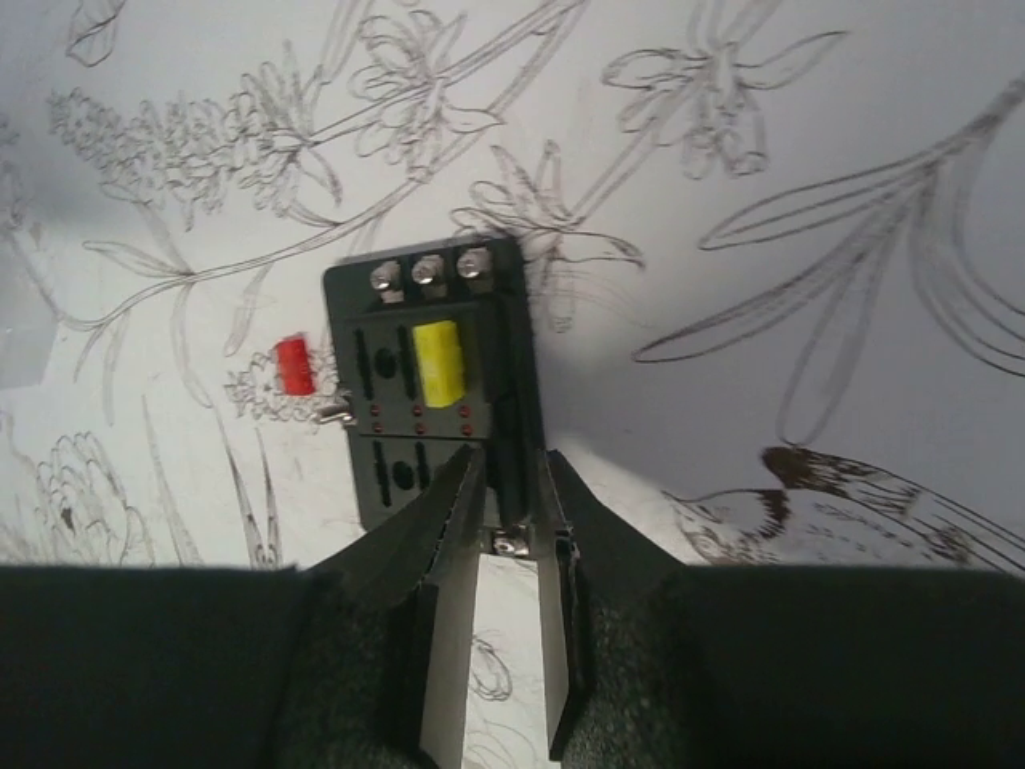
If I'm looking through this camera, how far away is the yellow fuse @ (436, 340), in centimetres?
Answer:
About 14.3 cm.
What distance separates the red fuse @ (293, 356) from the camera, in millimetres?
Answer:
About 211 mm.
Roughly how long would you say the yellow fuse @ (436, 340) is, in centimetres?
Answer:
About 1.9 cm.
